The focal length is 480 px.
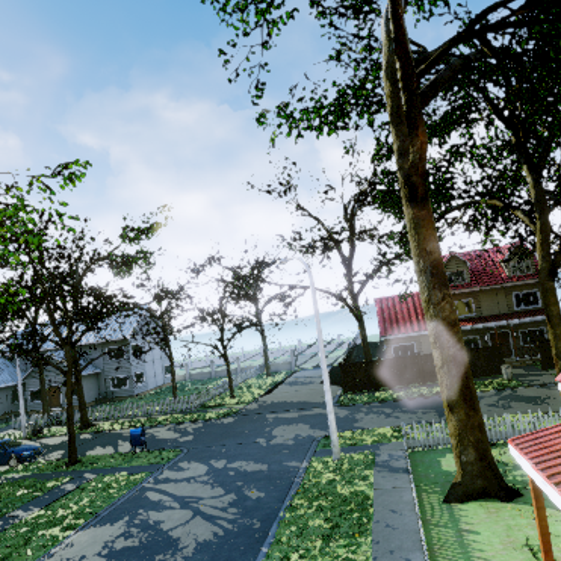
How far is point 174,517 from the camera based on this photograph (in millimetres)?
15978

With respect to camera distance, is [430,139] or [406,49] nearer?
[406,49]

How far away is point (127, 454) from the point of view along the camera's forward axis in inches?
1016

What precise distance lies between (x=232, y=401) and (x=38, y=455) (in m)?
15.3

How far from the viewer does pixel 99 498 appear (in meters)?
19.1

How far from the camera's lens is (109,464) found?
23982 mm

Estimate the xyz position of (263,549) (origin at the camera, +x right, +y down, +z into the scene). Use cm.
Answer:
(-43, 721, 1286)

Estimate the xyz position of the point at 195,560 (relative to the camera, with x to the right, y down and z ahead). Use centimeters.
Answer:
(-222, 742, 1277)

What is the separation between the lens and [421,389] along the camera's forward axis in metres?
32.1

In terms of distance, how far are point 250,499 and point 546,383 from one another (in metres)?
21.4

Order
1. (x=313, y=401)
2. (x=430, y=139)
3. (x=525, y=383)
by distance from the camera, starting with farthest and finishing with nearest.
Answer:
(x=313, y=401) → (x=525, y=383) → (x=430, y=139)

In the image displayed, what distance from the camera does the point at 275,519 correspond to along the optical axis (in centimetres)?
1474

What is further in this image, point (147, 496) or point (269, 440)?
point (269, 440)

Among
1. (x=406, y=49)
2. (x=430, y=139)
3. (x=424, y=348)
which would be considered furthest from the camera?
(x=424, y=348)

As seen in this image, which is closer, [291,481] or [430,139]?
[291,481]

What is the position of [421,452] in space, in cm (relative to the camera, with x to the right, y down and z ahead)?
(555, 680, 1884)

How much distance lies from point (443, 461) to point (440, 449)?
1612mm

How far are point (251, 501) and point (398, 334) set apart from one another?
2642 cm

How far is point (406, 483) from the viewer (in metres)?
15.7

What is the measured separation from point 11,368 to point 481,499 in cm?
5072

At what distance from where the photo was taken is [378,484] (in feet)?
52.4

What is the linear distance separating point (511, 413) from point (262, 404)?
1835 cm

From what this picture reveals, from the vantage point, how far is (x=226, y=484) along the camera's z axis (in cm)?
1866
